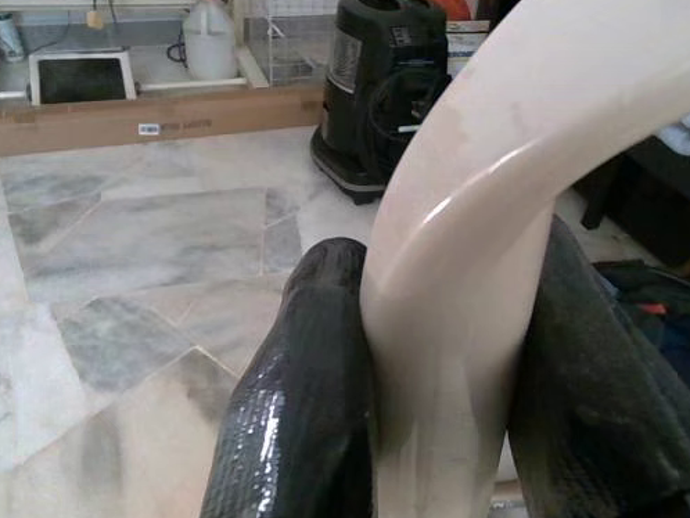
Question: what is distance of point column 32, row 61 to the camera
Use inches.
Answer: 58.8

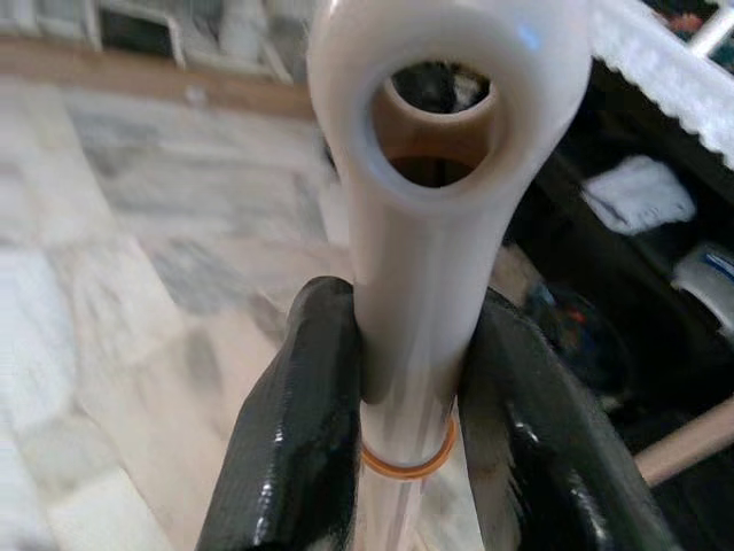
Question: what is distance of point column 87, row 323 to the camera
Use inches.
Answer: 33.7

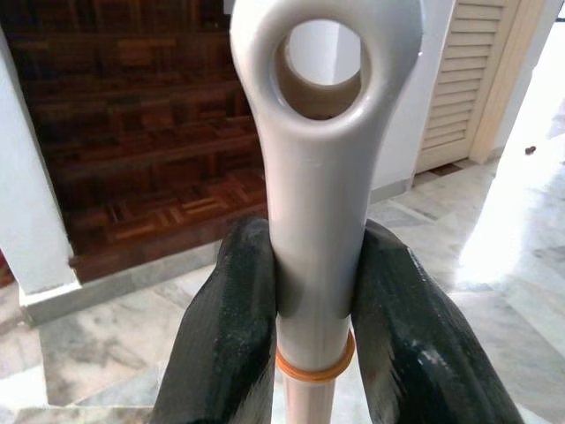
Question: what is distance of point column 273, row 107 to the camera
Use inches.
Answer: 2.4

